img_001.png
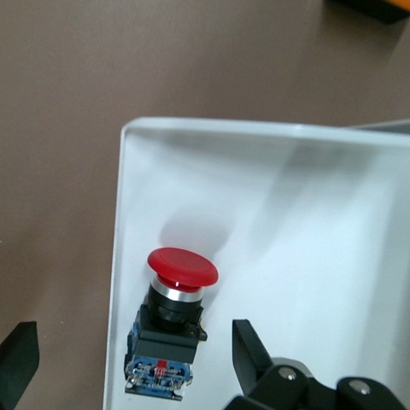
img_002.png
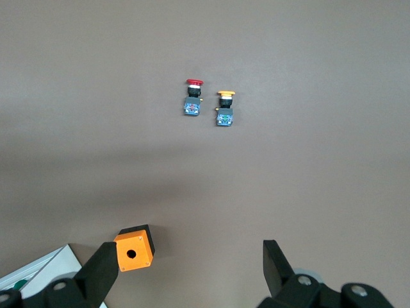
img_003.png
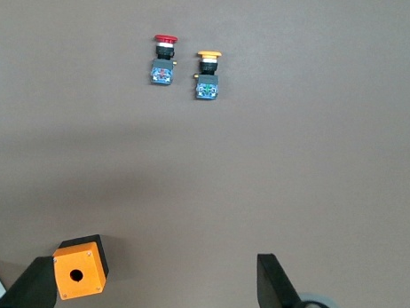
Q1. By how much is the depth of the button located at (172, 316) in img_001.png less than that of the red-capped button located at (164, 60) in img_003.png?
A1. 37.6 cm

